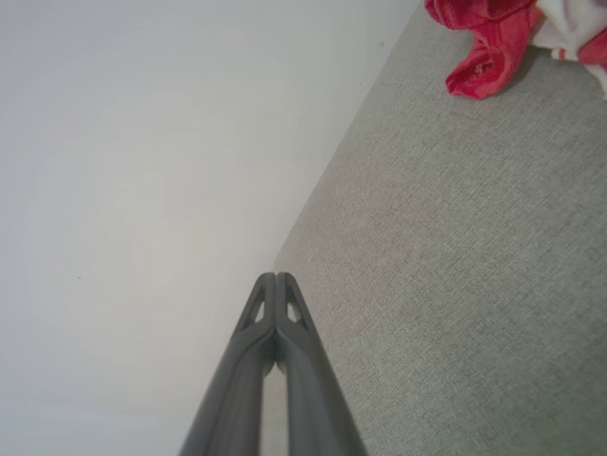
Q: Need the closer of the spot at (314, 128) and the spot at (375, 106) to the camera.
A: The spot at (375, 106)
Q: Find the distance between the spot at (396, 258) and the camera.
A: Approximately 21.6 centimeters
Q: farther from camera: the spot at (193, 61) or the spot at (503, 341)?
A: The spot at (193, 61)
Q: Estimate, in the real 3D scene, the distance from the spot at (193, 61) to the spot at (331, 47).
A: Approximately 23.0 centimeters
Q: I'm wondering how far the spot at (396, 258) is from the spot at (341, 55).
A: Approximately 46.6 centimeters
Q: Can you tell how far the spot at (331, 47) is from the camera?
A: Approximately 55.2 centimeters
